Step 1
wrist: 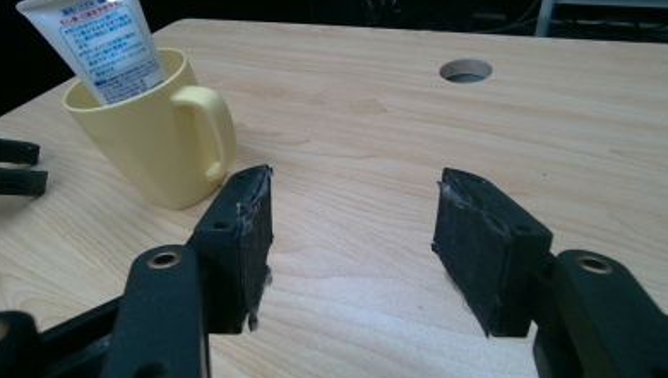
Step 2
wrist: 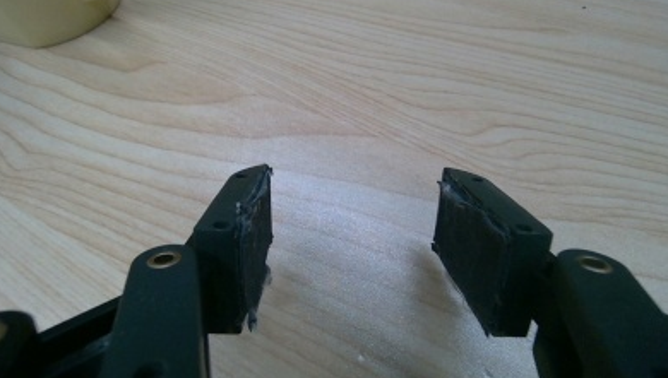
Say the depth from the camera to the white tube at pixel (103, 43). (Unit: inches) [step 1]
About 8.6 inches
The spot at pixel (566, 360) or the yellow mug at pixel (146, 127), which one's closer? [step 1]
The spot at pixel (566, 360)
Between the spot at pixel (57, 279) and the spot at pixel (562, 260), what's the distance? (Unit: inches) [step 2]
About 5.5 inches
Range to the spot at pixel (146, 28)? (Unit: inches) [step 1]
About 9.1 inches
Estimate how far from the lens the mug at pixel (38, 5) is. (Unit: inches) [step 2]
About 6.6 inches
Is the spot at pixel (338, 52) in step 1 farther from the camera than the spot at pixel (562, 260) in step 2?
Yes
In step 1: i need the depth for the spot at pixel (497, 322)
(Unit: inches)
About 3.1 inches
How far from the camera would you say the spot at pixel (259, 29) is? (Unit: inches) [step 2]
About 7.2 inches
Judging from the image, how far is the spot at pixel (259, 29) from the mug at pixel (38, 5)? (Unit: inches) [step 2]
About 4.0 inches
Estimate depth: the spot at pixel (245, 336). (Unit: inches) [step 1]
About 8.2 inches
